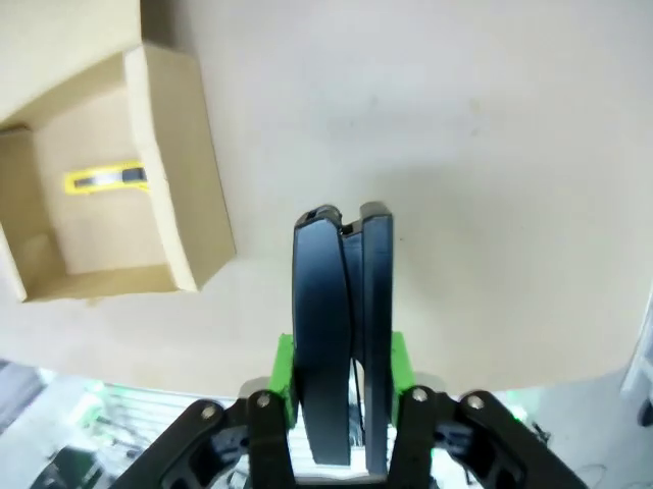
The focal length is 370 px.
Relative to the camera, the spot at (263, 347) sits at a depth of 14 inches.
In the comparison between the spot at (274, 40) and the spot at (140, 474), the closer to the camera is the spot at (140, 474).
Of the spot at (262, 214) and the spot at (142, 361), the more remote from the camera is the spot at (142, 361).
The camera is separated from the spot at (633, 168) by 10 inches.
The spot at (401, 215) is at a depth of 12 inches.
